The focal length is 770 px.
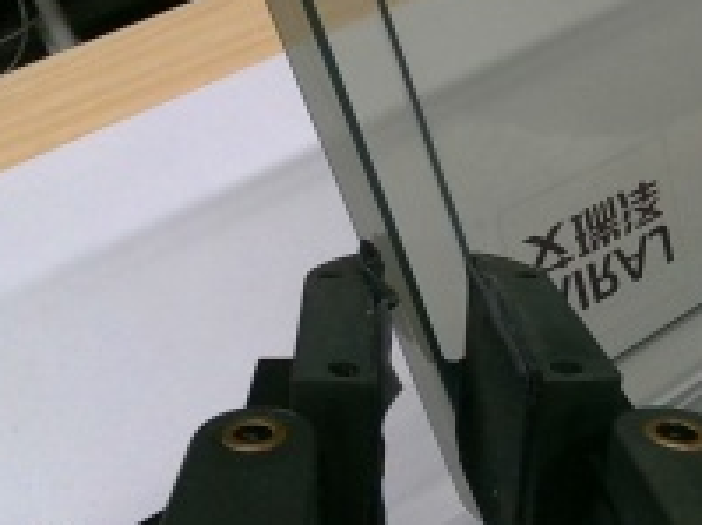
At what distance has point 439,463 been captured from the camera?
157 millimetres

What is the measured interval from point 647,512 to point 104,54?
312mm

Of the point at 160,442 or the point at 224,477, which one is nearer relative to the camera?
the point at 224,477

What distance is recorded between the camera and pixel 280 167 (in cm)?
23.0

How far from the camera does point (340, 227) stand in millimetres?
209

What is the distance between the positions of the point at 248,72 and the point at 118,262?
9.1cm

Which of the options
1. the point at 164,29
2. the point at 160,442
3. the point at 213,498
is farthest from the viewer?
the point at 164,29

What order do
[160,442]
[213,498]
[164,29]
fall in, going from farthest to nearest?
[164,29] → [160,442] → [213,498]

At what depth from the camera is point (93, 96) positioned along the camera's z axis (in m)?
0.307

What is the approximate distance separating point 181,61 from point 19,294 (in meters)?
0.143

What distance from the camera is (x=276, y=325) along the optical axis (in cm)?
18.8

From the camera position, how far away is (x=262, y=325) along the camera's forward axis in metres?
0.189

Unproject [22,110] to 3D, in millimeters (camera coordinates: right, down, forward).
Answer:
(-127, -59, 306)

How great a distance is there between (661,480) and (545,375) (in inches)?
0.63

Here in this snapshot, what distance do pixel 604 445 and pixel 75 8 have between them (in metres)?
1.784

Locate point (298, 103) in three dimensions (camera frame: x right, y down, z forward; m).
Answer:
(-0.017, -0.051, 0.251)

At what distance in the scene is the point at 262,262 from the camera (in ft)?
0.668

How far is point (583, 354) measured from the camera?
0.267ft

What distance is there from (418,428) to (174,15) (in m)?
0.248

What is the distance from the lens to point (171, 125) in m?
0.253

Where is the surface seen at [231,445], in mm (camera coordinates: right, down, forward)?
(-11, 18, 72)

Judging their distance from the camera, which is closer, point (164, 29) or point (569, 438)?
point (569, 438)
